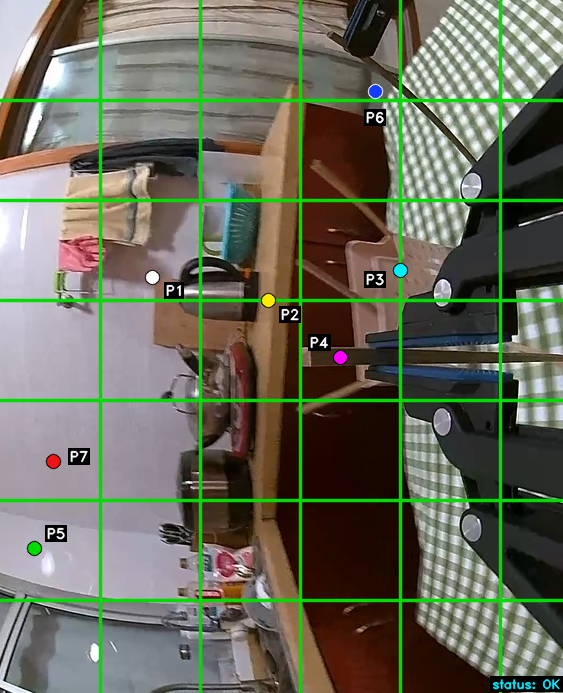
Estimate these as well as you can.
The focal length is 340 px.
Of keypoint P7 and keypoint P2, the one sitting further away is keypoint P7.
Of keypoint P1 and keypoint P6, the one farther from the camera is keypoint P6.
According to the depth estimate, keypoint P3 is 0.36 m from the camera.
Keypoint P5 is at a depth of 1.07 m.
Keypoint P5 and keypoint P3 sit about 1.82 m from each other.
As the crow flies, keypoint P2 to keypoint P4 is 0.69 m.
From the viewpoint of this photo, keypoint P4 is 0.11 m away.
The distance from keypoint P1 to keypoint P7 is 0.97 m.
